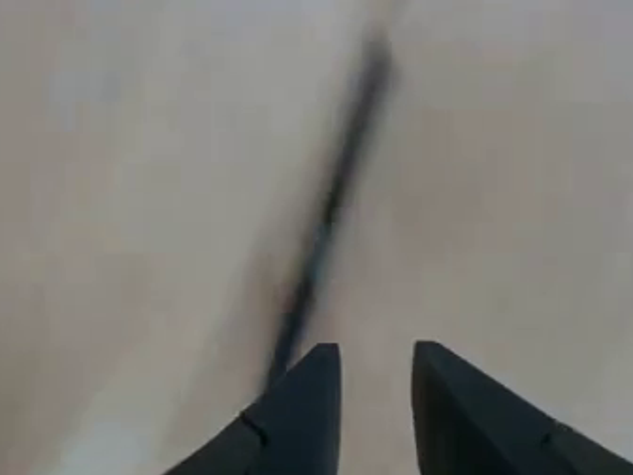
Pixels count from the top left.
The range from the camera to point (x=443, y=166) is 6.0 in.
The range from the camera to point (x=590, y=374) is 6.3 in.
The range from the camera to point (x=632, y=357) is 6.2 in.
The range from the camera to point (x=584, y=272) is 6.1 in.
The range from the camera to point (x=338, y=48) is 5.8 in.
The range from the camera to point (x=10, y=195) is 6.6 in.
